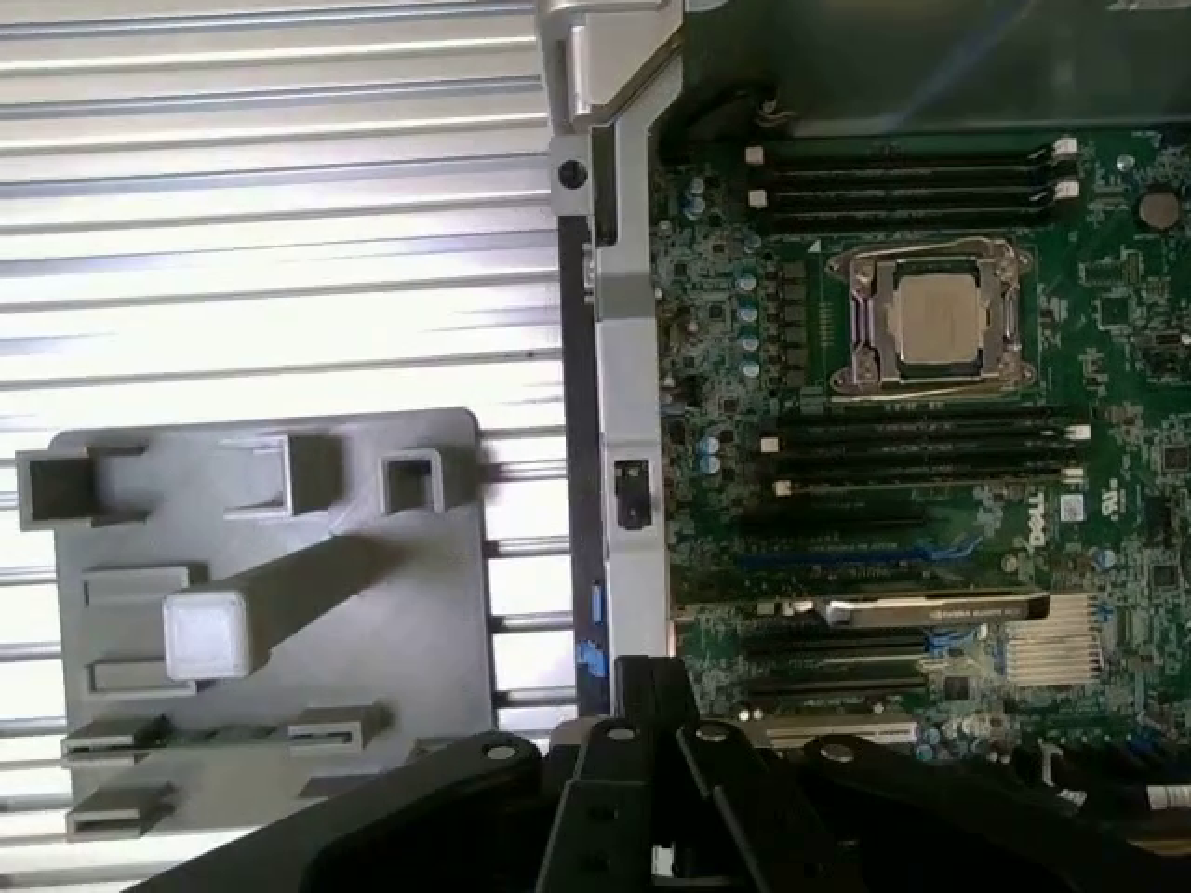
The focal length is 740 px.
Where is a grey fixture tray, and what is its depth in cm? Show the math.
Location: (361, 510)
Edge pixels: (61, 636), (487, 610)
Apparent size = sqrt((487 - 61)^2 + (636 - 610)^2) = 427 px
Actual size ≈ 21.9 cm
Depth = focal length * actual size / apparent size = 740 * 21.9 / 427 = 38.0 cm
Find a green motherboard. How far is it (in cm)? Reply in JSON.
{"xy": [923, 335], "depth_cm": 35.0}
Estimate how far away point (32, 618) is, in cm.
38.0
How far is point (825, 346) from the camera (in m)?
0.358
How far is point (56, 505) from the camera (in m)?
0.348
